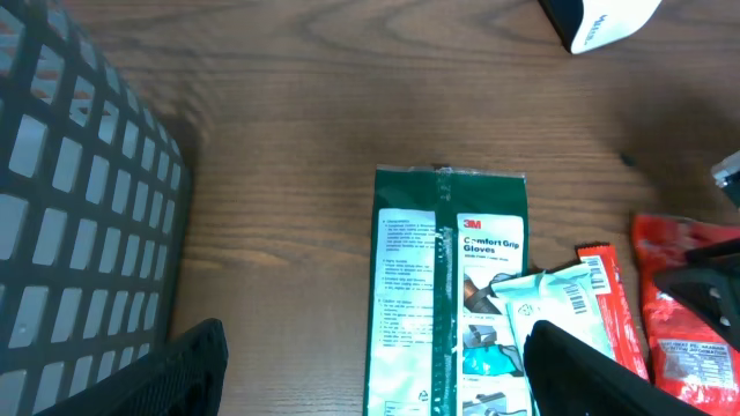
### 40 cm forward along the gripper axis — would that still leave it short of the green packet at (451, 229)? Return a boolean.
False

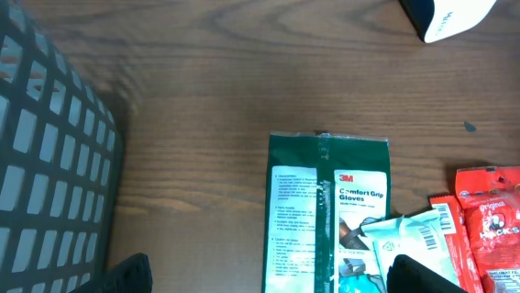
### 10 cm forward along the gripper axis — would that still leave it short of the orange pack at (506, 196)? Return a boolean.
True

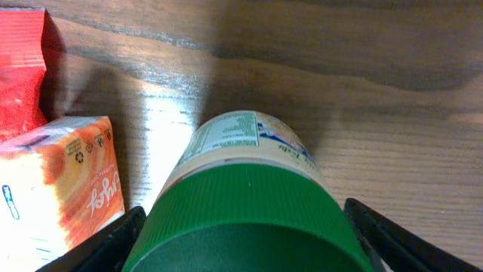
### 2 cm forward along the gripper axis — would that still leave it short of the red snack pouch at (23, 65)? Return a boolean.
True

